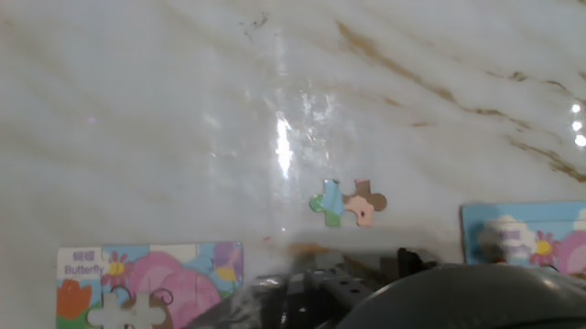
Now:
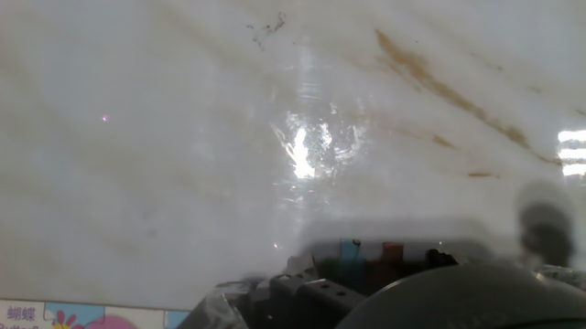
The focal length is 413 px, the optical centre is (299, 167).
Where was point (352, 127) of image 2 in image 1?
[324, 95]
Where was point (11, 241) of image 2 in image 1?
[68, 203]
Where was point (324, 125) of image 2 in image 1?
[304, 95]
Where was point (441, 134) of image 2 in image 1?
[391, 97]
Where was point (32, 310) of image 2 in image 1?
[92, 252]
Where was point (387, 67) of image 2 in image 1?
[348, 48]
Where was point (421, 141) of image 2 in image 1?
[376, 102]
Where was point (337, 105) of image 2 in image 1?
[312, 80]
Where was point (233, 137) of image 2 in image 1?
[235, 110]
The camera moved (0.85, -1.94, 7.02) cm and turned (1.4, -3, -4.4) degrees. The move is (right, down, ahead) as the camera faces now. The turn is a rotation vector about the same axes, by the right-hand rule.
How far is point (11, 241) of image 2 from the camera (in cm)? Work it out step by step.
Match in image 1: (68, 203)
Lens distortion: small
With the camera's turn undone = (68, 203) rotated by (-1.4, 3, 4.4) degrees = (93, 195)
Disparity in x = 93 - 11 = 82 px
Pixels from centre = 93 - 299 = -206 px
Depth = (focal length · move right - pixels from centre · move ahead) / disparity = (413 · 0.85 - (-206) · 7.02) / 82 = (351.05 - (-1446.12)) / 82 = 1797.17 / 82 = 21.9 cm
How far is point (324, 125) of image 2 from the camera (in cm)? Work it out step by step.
Match in image 1: (304, 95)
Lens distortion: small
With the camera's turn undone = (304, 95) rotated by (-1.4, 3, 4.4) degrees = (331, 107)
Disparity in y = 107 - 125 = -18 px
Pixels from centre = 107 - 167 = -60 px
Depth = (focal length · move down - pixels from centre · move ahead) / disparity = (413 · (-1.94) - (-60) · 7.02) / (-18) = (-801.22 - (-421.2)) / (-18) = -380.02 / (-18) = 21.1 cm
